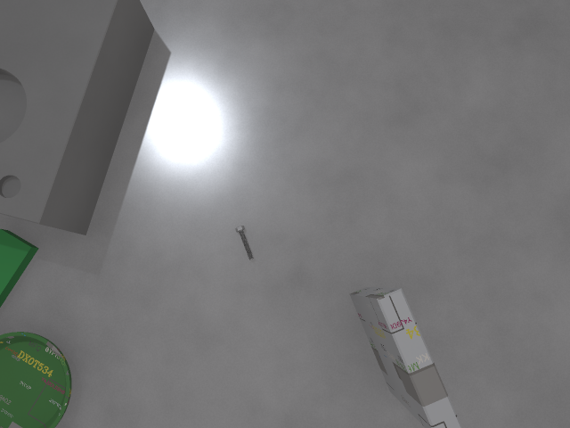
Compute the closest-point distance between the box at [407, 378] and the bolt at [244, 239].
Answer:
5.9 cm
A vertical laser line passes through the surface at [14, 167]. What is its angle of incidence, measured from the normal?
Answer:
0 deg
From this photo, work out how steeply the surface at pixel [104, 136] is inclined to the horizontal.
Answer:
90 deg
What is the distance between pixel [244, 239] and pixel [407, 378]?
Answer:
11.7 cm
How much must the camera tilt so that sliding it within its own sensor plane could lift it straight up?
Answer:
81 deg
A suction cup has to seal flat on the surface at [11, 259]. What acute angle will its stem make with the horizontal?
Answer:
90 deg
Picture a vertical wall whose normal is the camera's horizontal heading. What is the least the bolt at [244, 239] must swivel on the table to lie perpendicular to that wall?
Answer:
20 deg
